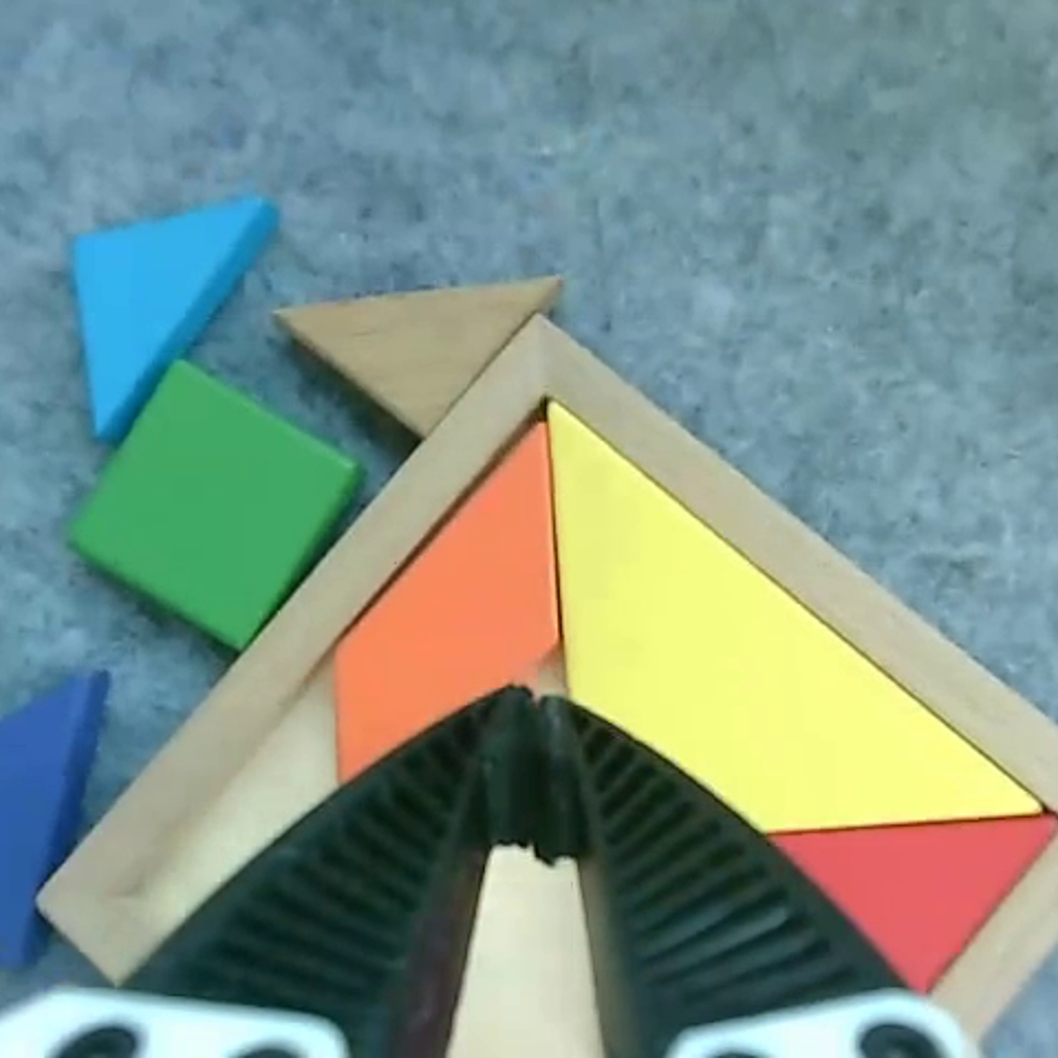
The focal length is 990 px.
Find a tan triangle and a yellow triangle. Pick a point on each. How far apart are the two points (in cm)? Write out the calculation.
Tan triangle: pixel (413, 347), depth ≈ 15.9 cm
Yellow triangle: pixel (688, 649), depth ≈ 15.1 cm
Difference in the image plane ≈ 6.4 cm
Depth difference = 15.9 − 15.1 = 0.8 cm
Straight-line distance = √(difference in the image plane² + depth difference²) = √(6.4² + 0.8²) = 6.4 cm
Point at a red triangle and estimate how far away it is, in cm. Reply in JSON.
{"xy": [918, 887], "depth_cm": 14.4}
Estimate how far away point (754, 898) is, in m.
0.090
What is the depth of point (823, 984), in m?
0.080
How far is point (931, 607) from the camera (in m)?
0.159
